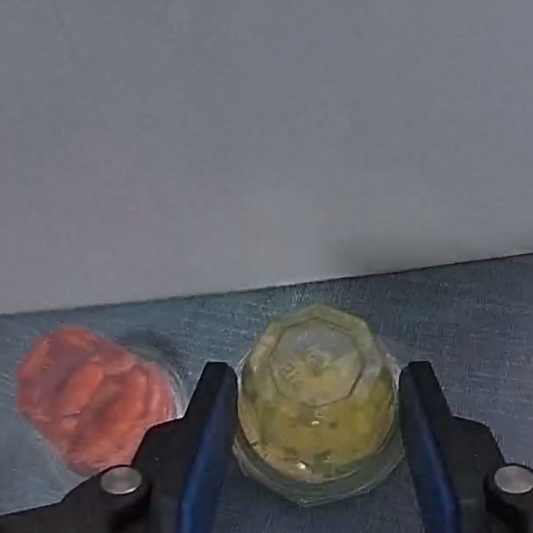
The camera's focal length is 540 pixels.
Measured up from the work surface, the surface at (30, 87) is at 82 millimetres.
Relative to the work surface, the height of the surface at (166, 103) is 71 millimetres.
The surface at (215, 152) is 55 millimetres above the work surface.
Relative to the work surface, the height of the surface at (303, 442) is 29 millimetres.
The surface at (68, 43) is 90 millimetres above the work surface.
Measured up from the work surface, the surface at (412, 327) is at 0 millimetres.
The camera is 133 millimetres above the work surface.
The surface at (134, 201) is 44 millimetres above the work surface.
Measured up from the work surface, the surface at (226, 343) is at 0 millimetres.
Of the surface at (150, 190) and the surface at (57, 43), the surface at (150, 190) is lower.
